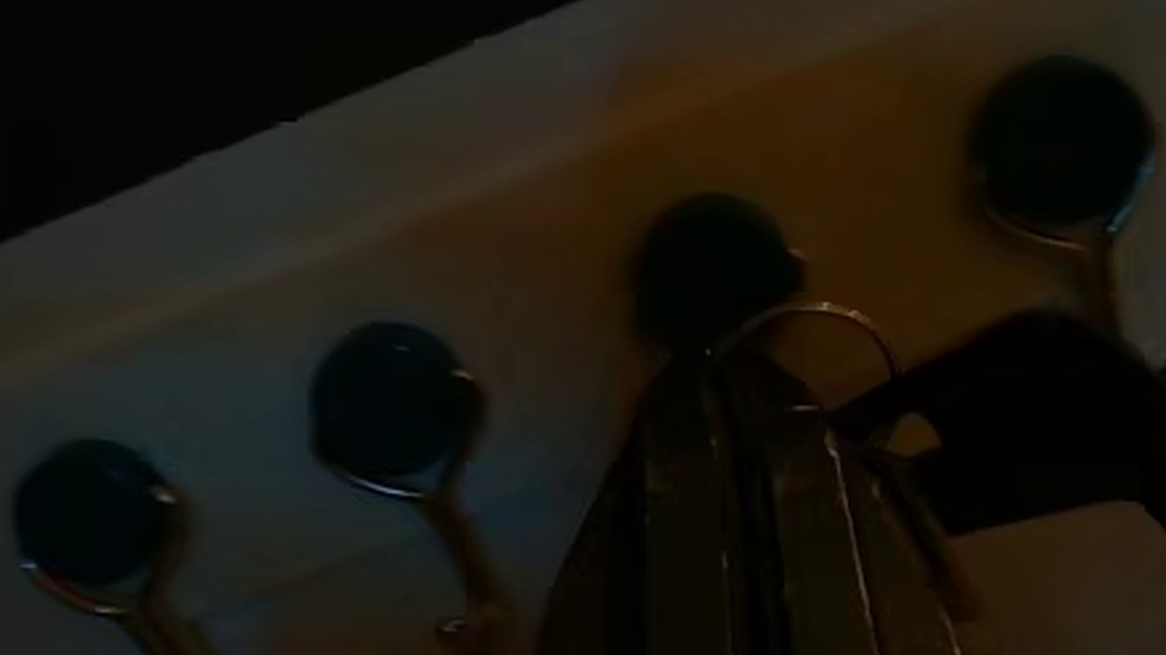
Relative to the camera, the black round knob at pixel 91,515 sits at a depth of 13.2 cm.
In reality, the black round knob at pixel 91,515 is 2.0 cm wide.
